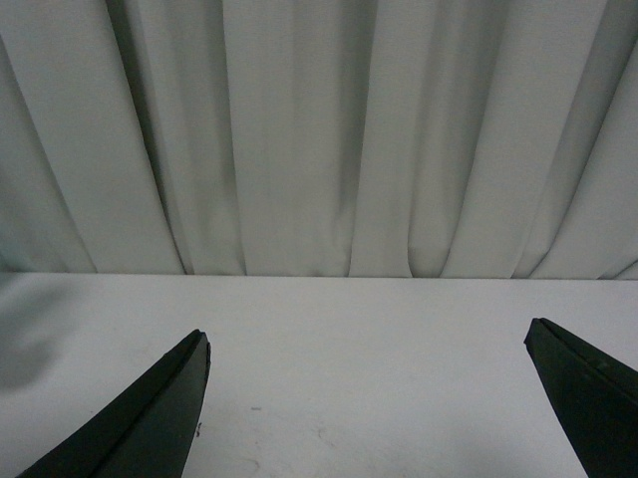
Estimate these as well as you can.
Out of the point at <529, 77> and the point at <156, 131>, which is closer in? the point at <529, 77>
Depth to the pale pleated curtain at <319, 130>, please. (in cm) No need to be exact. 43 cm
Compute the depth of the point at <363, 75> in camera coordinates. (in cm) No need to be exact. 41 cm
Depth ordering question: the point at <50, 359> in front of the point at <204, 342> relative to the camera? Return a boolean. false
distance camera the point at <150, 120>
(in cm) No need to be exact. 44 cm
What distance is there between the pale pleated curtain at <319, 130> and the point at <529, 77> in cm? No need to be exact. 22 cm
